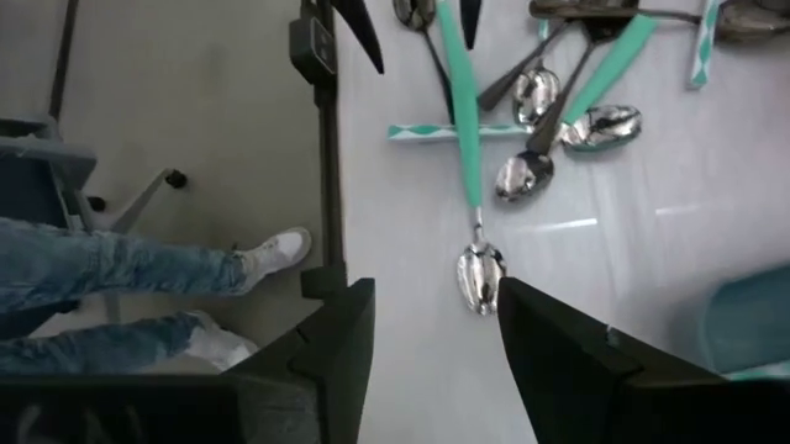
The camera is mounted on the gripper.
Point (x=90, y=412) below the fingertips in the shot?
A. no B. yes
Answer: B
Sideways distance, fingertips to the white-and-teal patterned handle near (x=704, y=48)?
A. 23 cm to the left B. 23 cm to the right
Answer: B
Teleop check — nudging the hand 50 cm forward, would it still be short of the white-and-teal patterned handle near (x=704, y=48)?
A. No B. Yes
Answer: A
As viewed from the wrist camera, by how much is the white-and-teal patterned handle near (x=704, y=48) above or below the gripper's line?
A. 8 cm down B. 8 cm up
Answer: B
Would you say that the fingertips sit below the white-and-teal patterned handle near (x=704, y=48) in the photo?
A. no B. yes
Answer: B
